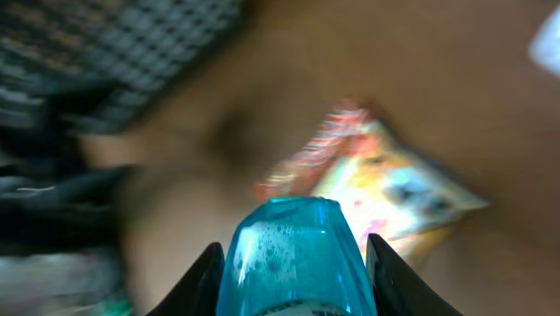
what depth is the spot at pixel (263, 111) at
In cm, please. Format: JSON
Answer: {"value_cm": 46.3}
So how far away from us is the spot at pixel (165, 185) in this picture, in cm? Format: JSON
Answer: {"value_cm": 50.6}
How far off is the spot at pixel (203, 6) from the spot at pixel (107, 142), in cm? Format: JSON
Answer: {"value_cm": 32.3}
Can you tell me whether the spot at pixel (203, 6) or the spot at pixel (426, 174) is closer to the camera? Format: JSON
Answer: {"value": "spot at pixel (426, 174)"}
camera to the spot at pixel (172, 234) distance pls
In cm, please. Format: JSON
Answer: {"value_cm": 47.2}
